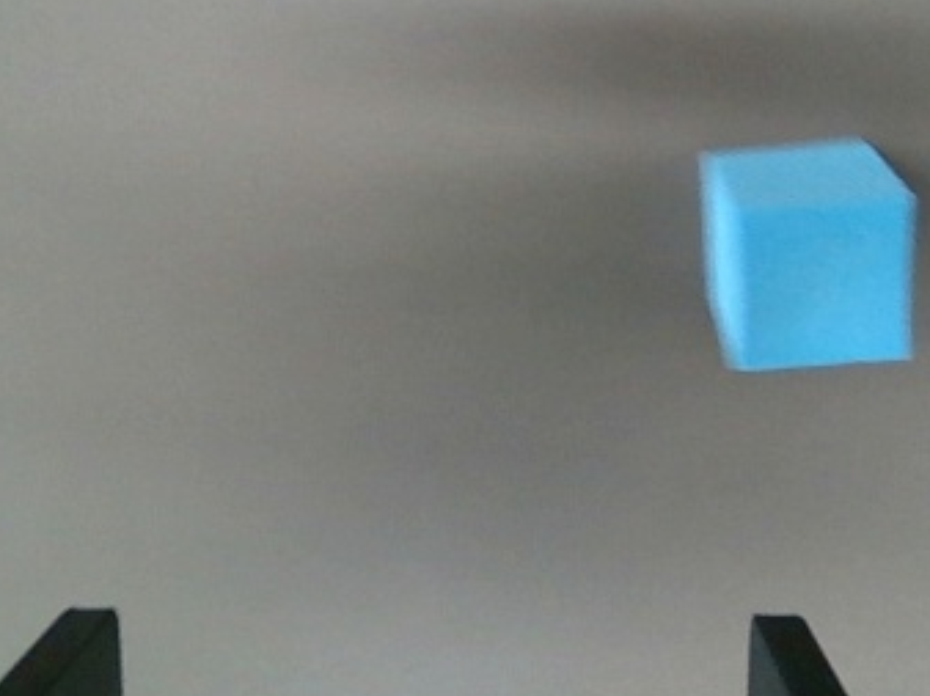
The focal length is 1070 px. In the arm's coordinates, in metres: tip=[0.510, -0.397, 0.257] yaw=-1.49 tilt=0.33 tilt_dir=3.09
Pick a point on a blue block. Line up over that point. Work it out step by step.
Blue block: pixel (807, 257)
Going straight down, the gripper lands at: (507, 122)
Gap right in the picture ≈ 0.097 m
Gap up in the picture ≈ -0.024 m
Picture right, in the arm's axes = (cos(yaw), sin(yaw)) = (cos(-1.49), sin(-1.49)) = (0.081, -0.997)
Picture up, in the arm's axes = (-sin(yaw), cos(yaw)) = (0.997, 0.081)
Move = gap right × picture right + gap up × picture up = 0.097 × (0.081, -0.997) + (-0.024) × (0.997, 0.081) = (-0.016, -0.099) m
Goal = tip + move = (0.510, -0.397) + (-0.016, -0.099) = (0.494, -0.496) m
Distance to move = √((-0.016)² + (-0.099)²) = 0.100 m
Lined up before the move (within 0.02 m)? 0.100 ≥ 0.02, so no
